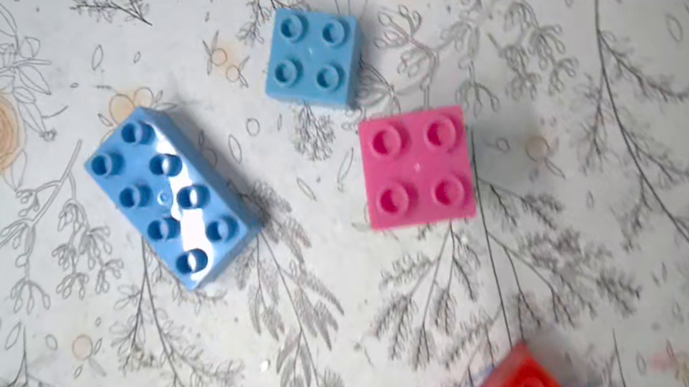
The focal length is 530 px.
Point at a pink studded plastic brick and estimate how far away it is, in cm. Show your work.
Location: (416, 160)
Edges: (364, 176), (470, 160)
Size in the image = √((470 − 364)² + (176 − 160)²) = 107 px
True size ≈ 3.1 cm
Depth = focal length × true size ÷ size in the image = 530 × 3.1 ÷ 107 = 15.4 cm
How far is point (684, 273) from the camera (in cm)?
20.5
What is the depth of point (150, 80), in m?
0.226
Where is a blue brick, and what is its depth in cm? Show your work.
Location: (148, 166)
Edges: (114, 131), (229, 261)
Size in the image = √((229 − 114)² + (261 − 131)²) = 174 px
True size ≈ 6.3 cm
Depth = focal length × true size ÷ size in the image = 530 × 6.3 ÷ 174 = 19.2 cm
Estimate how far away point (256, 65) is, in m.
0.223
